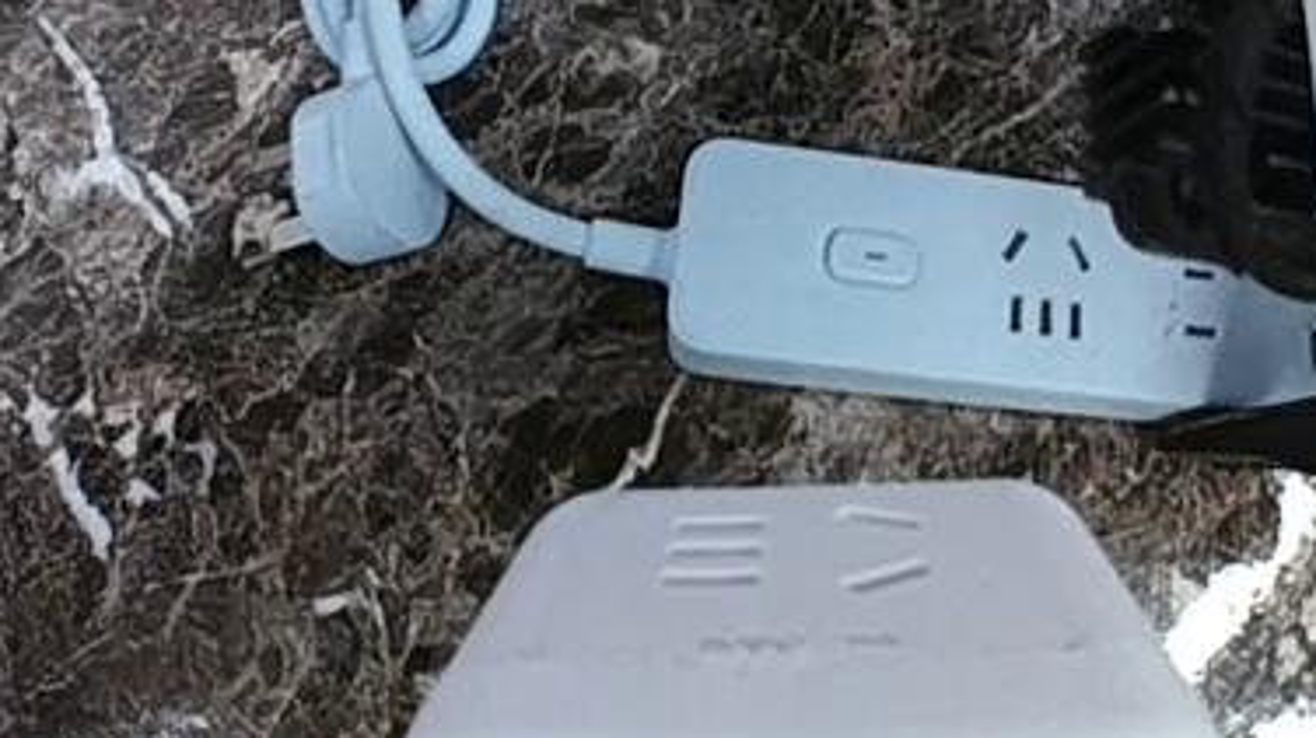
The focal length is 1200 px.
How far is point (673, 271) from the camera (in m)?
0.229
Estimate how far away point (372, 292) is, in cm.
24.4
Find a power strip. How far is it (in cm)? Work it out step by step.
Position in the image: (845, 274)
Opposite edges: (1033, 412), (1064, 187)
Apparent size = sqrt((1064 - 1033)**2 + (412 - 187)**2) = 227 px
Actual size ~ 4.6 cm
Depth = focal length * actual size / apparent size = 1200 * 4.6 / 227 = 24.3 cm
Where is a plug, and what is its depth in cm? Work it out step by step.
Position in the image: (369, 204)
Opposite edges: (307, 101), (403, 252)
Apparent size = sqrt((403 - 307)**2 + (252 - 101)**2) = 179 px
Actual size ~ 3.5 cm
Depth = focal length * actual size / apparent size = 1200 * 3.5 / 179 = 23.5 cm
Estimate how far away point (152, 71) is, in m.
0.249
